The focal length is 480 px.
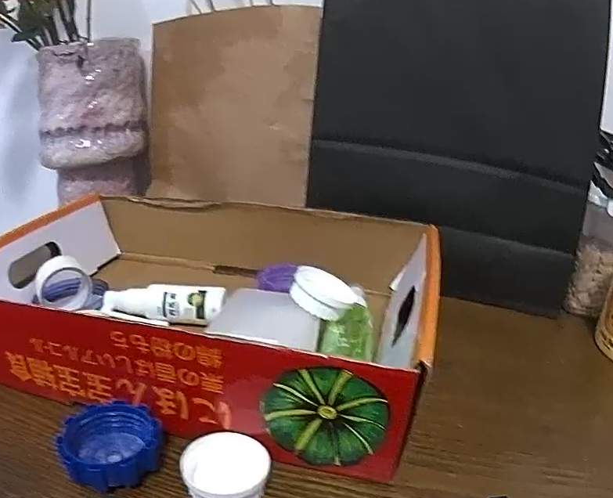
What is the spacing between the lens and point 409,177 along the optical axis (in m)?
0.413

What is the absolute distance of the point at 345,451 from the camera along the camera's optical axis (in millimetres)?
204

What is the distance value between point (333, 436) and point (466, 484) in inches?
2.99

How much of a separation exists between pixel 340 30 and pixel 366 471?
0.353 metres

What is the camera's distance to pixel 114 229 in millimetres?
461

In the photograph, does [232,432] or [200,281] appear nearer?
[232,432]

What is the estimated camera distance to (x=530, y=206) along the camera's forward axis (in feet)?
1.270

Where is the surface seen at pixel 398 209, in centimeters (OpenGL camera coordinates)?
(8.1, 3.7, -42.2)

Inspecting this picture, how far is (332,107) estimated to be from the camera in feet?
1.361

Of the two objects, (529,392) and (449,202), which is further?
(449,202)

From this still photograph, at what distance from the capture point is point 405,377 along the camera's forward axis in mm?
184

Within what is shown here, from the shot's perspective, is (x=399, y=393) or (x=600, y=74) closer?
(x=399, y=393)

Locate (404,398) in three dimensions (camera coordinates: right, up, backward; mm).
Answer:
(41, -61, -188)

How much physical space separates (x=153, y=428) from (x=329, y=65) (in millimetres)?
329

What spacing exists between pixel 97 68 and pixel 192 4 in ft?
0.467

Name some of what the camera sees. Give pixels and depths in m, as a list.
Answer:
- blue cap [110,435]: 0.216 m
- white cap [225,470]: 0.193 m
- red cardboard box [173,377]: 0.214 m

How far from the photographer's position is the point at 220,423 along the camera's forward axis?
0.218 metres

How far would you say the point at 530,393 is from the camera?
287 mm
